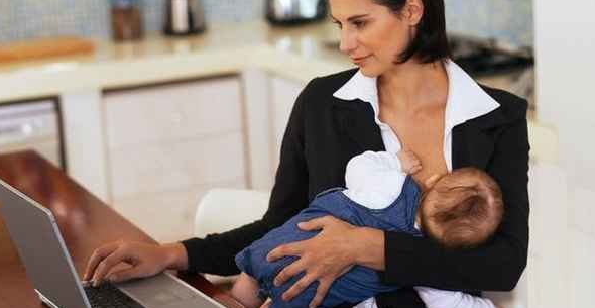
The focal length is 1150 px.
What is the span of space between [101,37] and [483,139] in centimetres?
263

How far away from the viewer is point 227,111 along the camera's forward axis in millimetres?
4117

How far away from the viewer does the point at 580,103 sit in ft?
8.35

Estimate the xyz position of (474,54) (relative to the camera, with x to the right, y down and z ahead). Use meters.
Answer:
(0.53, -0.30, 3.47)

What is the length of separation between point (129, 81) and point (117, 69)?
0.06 meters

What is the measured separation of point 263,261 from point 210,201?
66 centimetres

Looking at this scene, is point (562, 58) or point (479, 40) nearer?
point (562, 58)

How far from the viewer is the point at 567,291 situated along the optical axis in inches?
104

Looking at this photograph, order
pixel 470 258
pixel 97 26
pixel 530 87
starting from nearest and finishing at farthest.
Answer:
1. pixel 470 258
2. pixel 530 87
3. pixel 97 26

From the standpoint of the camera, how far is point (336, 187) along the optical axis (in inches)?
86.4

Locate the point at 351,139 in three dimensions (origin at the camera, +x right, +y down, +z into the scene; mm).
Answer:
(103, -27, 2199)

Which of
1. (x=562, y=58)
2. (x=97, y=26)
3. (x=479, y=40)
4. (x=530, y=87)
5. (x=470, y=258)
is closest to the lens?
(x=470, y=258)

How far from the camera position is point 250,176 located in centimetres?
422

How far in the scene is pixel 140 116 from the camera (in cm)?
401

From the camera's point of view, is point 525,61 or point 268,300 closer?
point 268,300

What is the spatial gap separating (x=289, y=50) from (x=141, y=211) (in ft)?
2.64

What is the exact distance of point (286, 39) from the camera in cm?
412

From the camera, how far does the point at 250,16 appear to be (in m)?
4.66

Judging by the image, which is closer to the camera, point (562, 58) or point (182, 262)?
point (182, 262)

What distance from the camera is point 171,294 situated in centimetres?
199

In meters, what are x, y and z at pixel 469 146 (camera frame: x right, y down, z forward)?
(0.32, -0.01, 2.11)

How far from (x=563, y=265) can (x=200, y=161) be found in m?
1.80

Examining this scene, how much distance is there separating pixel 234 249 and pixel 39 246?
20.0 inches
